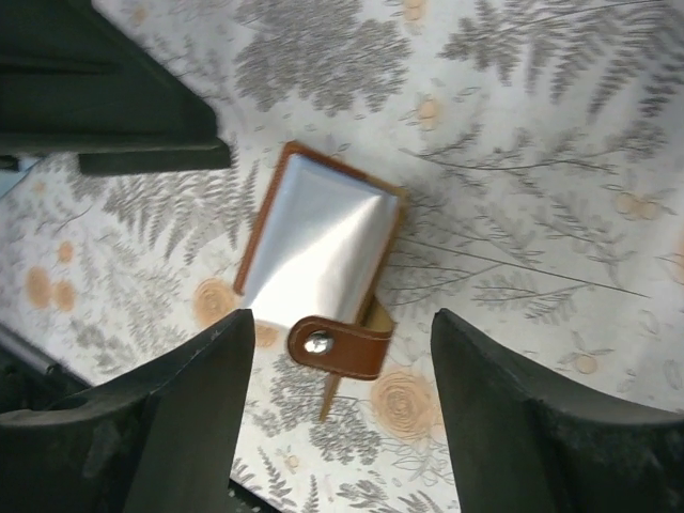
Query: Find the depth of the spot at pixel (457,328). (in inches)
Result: 5 in from the camera.
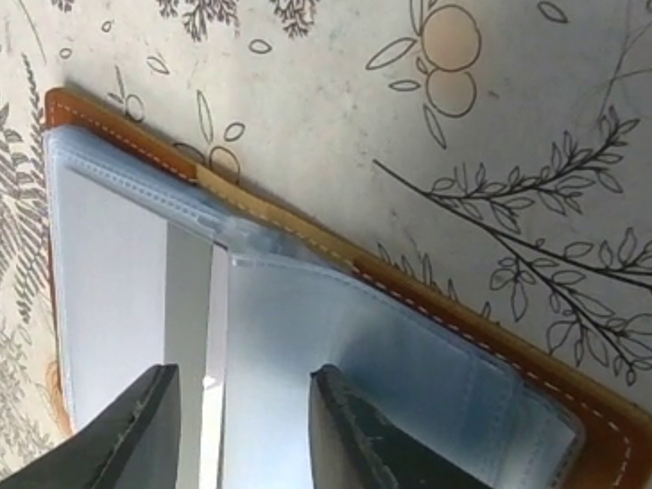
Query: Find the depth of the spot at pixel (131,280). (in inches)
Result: 7 in from the camera.
